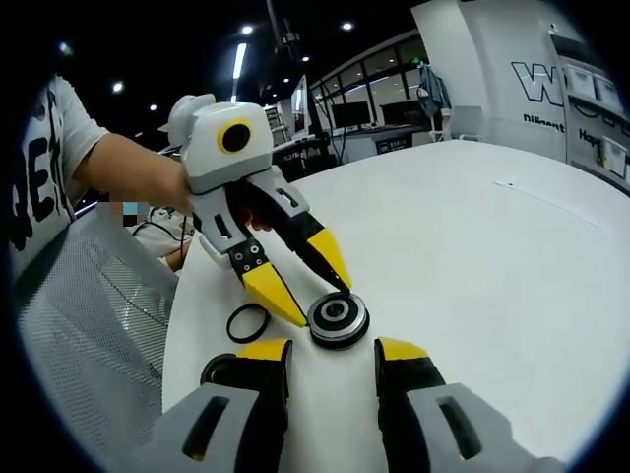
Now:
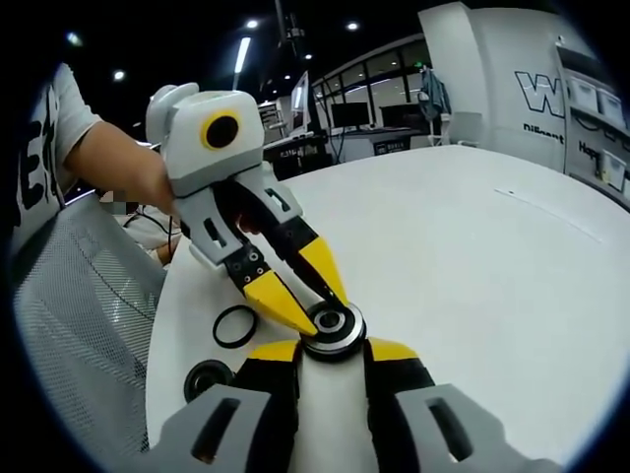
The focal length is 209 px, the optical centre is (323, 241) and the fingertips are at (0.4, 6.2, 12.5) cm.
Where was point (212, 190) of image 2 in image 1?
[224, 190]
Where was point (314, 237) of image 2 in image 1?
[321, 229]
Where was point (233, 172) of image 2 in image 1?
[246, 174]
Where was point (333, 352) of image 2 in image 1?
[337, 339]
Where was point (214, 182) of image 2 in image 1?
[227, 183]
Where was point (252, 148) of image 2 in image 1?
[263, 153]
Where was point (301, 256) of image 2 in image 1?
[310, 244]
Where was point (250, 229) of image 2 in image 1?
[262, 226]
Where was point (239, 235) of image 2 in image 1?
[245, 229]
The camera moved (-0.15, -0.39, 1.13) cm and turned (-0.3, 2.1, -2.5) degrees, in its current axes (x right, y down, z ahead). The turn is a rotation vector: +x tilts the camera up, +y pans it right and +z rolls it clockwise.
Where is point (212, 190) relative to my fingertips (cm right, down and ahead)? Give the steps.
Match in image 1: (224, 190)
Lens distortion: too large to triangulate
Depth ≈ 13.4 cm
Right of the camera ≈ -8.2 cm
Down from the camera ≈ -3.8 cm
Offset = (right, down, depth) − fingertips = (-8.2, -3.8, 13.4) − (0.4, 6.2, 12.5) = (-8.6, -10.0, 0.9) cm
Would closing now pinch that exact spot? no
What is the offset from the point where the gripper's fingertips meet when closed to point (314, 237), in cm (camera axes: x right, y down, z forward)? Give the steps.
Match in image 1: (321, 229)
Lens distortion: small
With the camera's turn undone = (321, 229) rotated by (0.3, -2.1, 2.5) degrees = (314, 228)
Parallax in y = 228 − 237 = -9 px, too small to triangulate
Depth ≈ 14.1 cm
Right of the camera = (x − centre x) × depth ÷ focal length = (314 − 323) × 14.1 ÷ 209 = -0.6 cm
Down from the camera = (y − centre y) × depth ÷ focal length = (237 − 241) × 14.1 ÷ 209 = -0.3 cm
Offset = (right, down, depth) − fingertips = (-0.6, -0.3, 14.1) − (0.4, 6.2, 12.5) = (-1.0, -6.5, 1.6) cm
Would closing now pinch that exact spot? no
